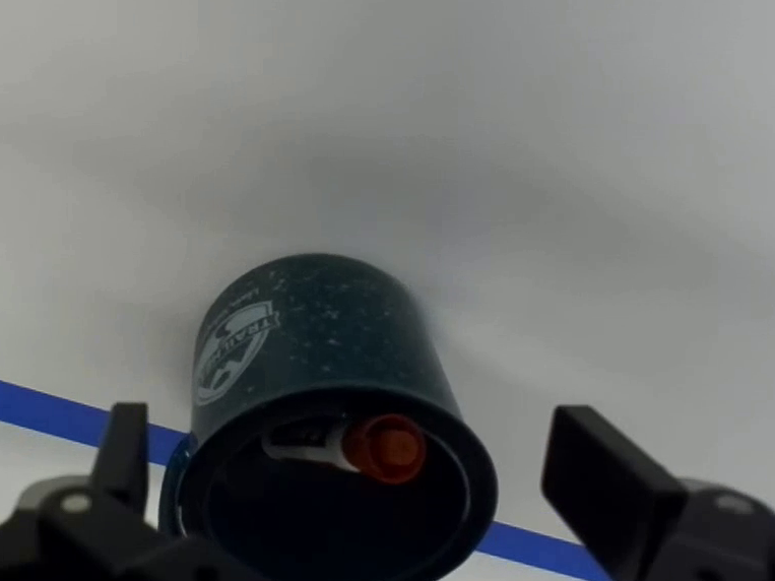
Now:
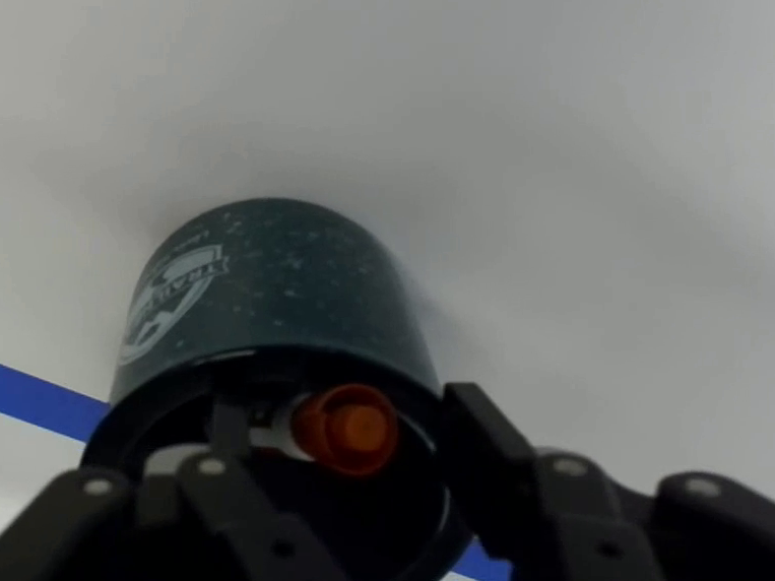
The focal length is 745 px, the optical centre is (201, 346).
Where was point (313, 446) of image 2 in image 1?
[360, 461]
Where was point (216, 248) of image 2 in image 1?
[267, 304]
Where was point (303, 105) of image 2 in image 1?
[327, 177]
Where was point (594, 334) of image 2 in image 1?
[590, 341]
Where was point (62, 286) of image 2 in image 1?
[133, 335]
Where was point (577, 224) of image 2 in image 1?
[566, 253]
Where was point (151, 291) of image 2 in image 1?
[217, 341]
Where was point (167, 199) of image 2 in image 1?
[218, 259]
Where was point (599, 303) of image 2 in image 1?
[592, 314]
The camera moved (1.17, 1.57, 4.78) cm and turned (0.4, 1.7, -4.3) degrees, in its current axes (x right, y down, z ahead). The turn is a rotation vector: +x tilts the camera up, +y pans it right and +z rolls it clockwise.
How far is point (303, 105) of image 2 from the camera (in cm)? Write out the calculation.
Match in image 1: (327, 177)
Lens distortion: small
Corrected for the turn = (327, 177) rotated by (-0.4, -1.7, 4.3) degrees = (316, 192)
Disparity in y = 192 − 105 = 87 px
Pixels from centre = 192 − 346 = -154 px
Depth = (focal length × move down − pixels from centre × move ahead) ÷ disparity = (745 × 1.57 − (-154) × 4.78) ÷ 87 = (1169.65 − (-736.12)) ÷ 87 = 1905.77 ÷ 87 = 21.9 cm
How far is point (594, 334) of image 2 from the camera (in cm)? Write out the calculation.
Match in image 1: (590, 341)
Lens distortion: small
Corrected for the turn = (590, 341) rotated by (-0.4, -1.7, 4.3) degrees = (561, 374)
Disparity in y = 374 − 334 = 40 px
Pixels from centre = 374 − 346 = 28 px
Depth = (focal length × move down − pixels from centre × move ahead) ÷ disparity = (745 × 1.57 − 28 × 4.78) ÷ 40 = (1169.65 − 133.84) ÷ 40 = 1035.81 ÷ 40 = 25.9 cm
